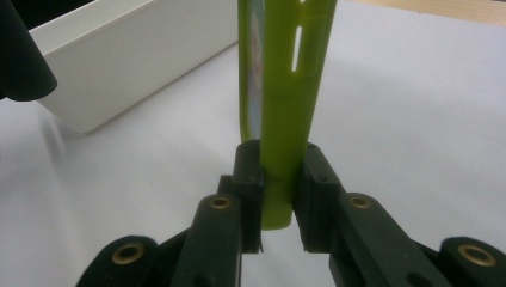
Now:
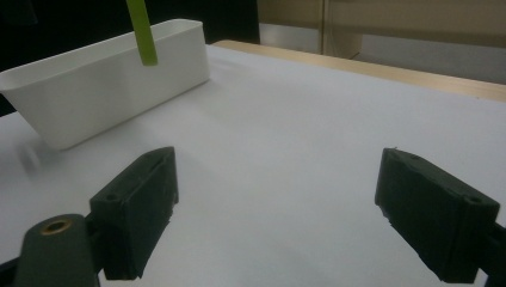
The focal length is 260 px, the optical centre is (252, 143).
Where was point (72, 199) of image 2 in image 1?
[97, 202]
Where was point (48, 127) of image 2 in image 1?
[65, 110]
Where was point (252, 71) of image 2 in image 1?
hidden
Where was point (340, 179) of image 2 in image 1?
[444, 206]
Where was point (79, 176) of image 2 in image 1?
[104, 170]
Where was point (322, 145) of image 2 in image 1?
[412, 143]
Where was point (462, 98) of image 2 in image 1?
out of view
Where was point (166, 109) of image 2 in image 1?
[198, 78]
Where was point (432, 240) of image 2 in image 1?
on the gripper
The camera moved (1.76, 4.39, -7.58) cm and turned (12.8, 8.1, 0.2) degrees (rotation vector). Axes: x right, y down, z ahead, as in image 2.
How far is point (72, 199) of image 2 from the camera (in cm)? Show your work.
In image 1: (97, 202)
Lens distortion: small
Corrected for the turn = (97, 202) rotated by (-12.8, -8.1, -0.2) degrees = (25, 279)
Disparity in y = 279 − 199 = 80 px
Pixels from centre = 279 − 143 = 136 px
Depth = (focal length × move down − pixels from centre × move ahead) / disparity = (260 × 4.39 − 136 × (-7.58)) / 80 = (1141.4 − (-1030.88)) / 80 = 2172.28 / 80 = 27.2 cm
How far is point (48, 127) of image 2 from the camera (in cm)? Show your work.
In image 1: (65, 110)
Lens distortion: small
Corrected for the turn = (65, 110) rotated by (-12.8, -8.1, -0.2) degrees = (3, 169)
Disparity in x = 3 − 48 = -45 px
Pixels from centre = 3 − 252 = -249 px
Depth = (focal length × move right − pixels from centre × move ahead) / disparity = (260 × 1.76 − (-249) × (-7.58)) / (-45) = (457.6 − 1887.42) / (-45) = -1429.82 / (-45) = 31.8 cm
